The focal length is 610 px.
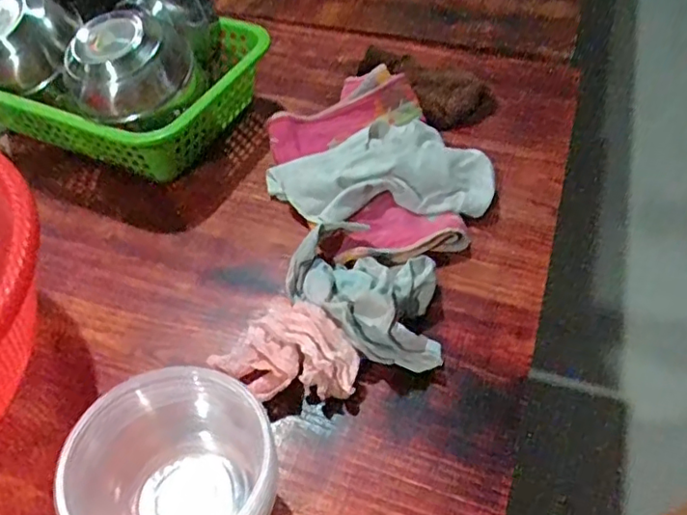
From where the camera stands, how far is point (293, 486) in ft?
1.36

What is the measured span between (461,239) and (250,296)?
0.19 m

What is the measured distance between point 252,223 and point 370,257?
136 millimetres

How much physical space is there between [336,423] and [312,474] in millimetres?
41

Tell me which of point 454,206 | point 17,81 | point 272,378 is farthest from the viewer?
point 17,81

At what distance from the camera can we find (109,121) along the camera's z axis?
0.58 meters

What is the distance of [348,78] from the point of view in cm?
69.6

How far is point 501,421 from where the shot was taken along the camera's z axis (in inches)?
17.69

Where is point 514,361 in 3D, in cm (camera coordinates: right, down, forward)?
(13.4, 8.1, 47.7)

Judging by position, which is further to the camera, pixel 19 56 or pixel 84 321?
pixel 19 56

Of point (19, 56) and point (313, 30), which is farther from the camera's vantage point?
point (313, 30)

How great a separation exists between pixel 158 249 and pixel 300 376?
20.0cm

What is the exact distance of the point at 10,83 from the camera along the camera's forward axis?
24.58 inches

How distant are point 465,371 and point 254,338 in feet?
0.54

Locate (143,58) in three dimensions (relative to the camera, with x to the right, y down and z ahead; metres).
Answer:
(-0.186, -0.185, 0.573)

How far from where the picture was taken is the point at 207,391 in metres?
0.37

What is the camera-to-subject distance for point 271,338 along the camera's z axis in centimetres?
46.9

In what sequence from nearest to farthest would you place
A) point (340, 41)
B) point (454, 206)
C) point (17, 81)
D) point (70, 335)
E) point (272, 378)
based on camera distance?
1. point (272, 378)
2. point (70, 335)
3. point (454, 206)
4. point (17, 81)
5. point (340, 41)

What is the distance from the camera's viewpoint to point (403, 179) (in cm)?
56.1

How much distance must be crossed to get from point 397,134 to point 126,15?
0.893 ft

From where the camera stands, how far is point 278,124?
65.3 centimetres

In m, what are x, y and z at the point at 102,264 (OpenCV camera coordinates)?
(-0.215, 0.007, 0.554)

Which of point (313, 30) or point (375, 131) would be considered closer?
point (375, 131)
